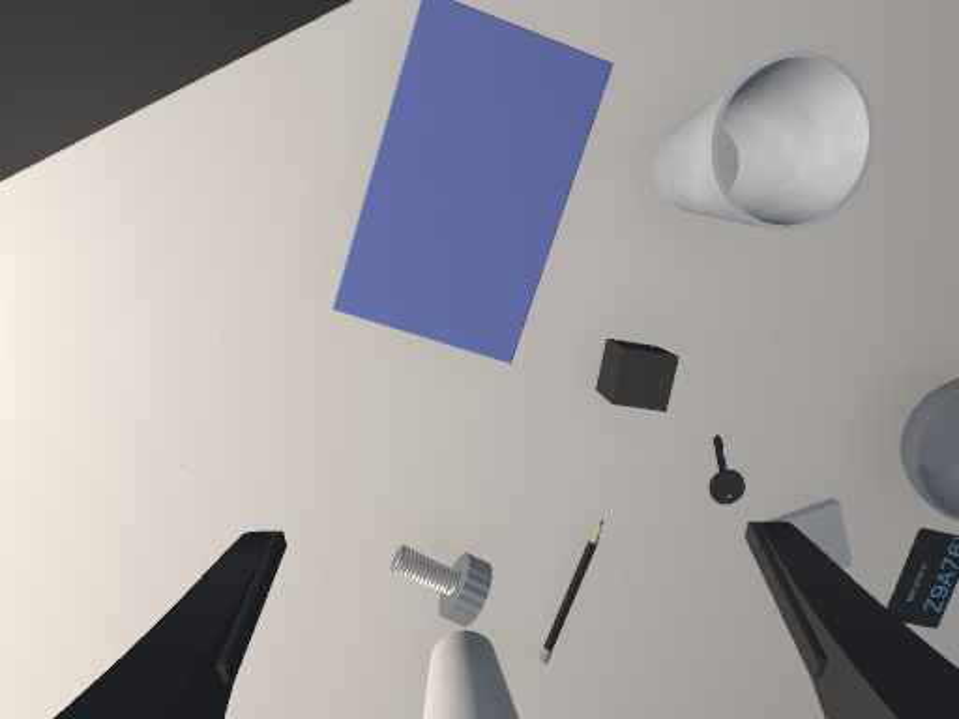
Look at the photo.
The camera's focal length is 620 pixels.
- Lining up with the cup @ column 772, row 145 — what's the left/right and up/down move for the gripper, in millimeters? Roughly is fine.
- Right by 175 millimetres; up by 15 millimetres
- What's nearer the fingertips, the box @ column 471, row 178 or the block @ column 637, row 375?
- The box
- Measure how far the cup @ column 467, row 680 sits above or below the gripper's centerline in the wrist view. Report lengths in millimeters. Roughly is fine.
- Down by 312 millimetres
